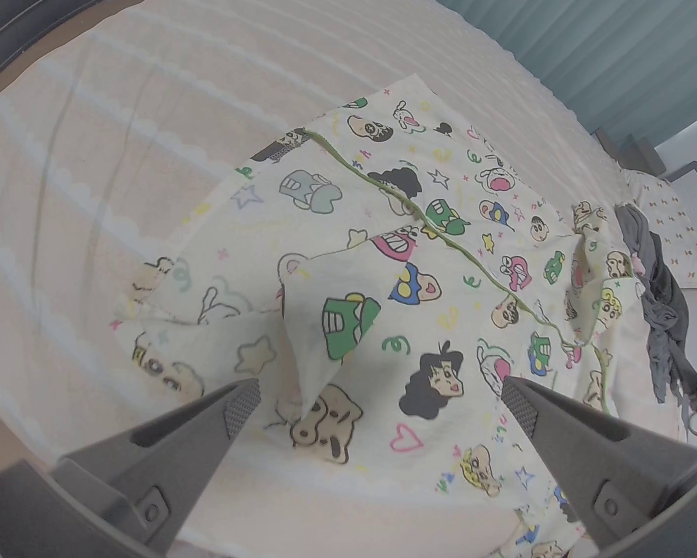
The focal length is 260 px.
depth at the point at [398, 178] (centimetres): 23
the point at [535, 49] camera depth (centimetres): 76
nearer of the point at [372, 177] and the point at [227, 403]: point at [227, 403]
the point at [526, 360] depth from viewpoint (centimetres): 22
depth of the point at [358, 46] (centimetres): 30
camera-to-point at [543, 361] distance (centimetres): 22
